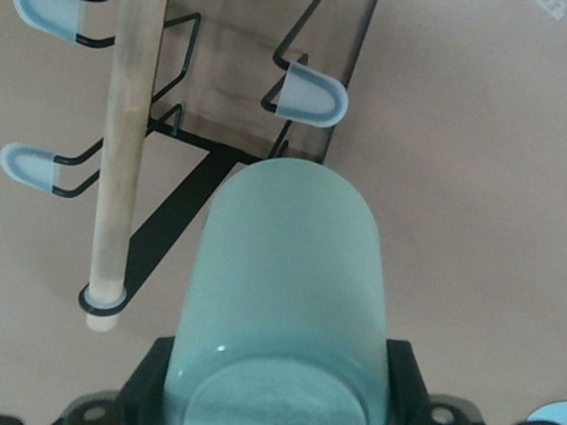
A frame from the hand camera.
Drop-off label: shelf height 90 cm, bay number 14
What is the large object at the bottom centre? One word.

Cup.

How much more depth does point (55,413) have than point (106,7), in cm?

approx. 24.4 centimetres

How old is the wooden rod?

I can't tell the rod's age from this photo.

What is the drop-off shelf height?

The drop-off shelf height is 90 cm.

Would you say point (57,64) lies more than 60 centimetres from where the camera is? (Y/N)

N

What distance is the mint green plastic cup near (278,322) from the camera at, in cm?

approx. 12.2 centimetres

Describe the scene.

A mint green cup with its closed end up sits between black gripper parts at the bottom of the view. Behind it is a black metal rack with pale blue tips on its wire arms and a light wooden rod, on a plain beige-grey surface.

